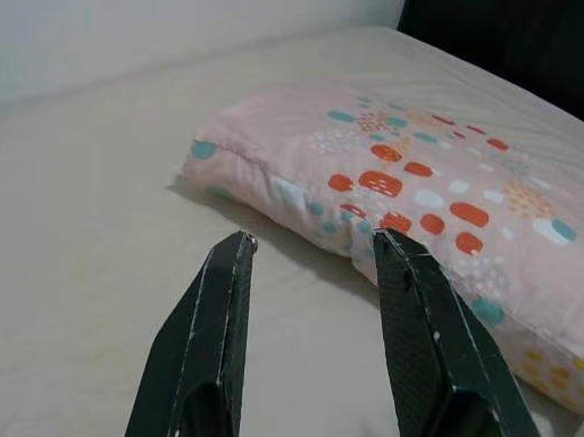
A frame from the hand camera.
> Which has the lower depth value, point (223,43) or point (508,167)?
point (508,167)
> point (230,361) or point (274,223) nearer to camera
point (230,361)
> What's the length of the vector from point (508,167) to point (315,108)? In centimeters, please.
roughly 25.0 centimetres
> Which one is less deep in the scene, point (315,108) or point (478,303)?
point (478,303)
